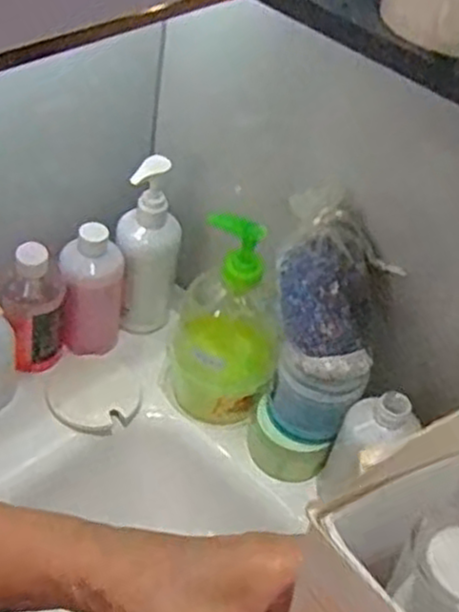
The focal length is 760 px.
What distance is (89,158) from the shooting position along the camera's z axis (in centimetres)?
67.4

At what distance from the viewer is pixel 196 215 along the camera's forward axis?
0.770 metres

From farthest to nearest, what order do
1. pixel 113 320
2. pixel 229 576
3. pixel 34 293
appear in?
pixel 113 320 > pixel 34 293 > pixel 229 576

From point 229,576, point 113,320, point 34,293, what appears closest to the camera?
point 229,576

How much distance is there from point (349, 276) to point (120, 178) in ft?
0.838

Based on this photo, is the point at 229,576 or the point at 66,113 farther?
the point at 66,113

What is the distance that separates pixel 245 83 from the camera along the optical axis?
2.257 feet

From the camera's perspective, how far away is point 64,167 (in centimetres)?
66.4

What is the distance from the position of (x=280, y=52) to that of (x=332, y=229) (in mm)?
189

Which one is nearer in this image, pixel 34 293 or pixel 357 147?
pixel 34 293

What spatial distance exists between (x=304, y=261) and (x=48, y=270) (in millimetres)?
210

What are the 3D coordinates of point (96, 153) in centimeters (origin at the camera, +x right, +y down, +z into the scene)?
(-11.9, -13.2, 67.6)

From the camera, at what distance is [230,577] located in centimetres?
28.7

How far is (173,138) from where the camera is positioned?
2.310ft

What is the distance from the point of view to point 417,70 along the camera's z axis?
0.407 meters

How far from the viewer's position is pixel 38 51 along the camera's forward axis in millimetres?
374

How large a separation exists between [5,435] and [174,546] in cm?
37.4

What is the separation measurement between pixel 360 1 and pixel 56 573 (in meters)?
0.342

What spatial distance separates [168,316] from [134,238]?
9.4cm

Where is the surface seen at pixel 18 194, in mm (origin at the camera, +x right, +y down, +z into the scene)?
(-183, -94, 650)

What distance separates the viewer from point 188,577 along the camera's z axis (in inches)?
11.39

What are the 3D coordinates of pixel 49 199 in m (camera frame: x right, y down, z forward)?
(-0.162, -0.093, 0.675)
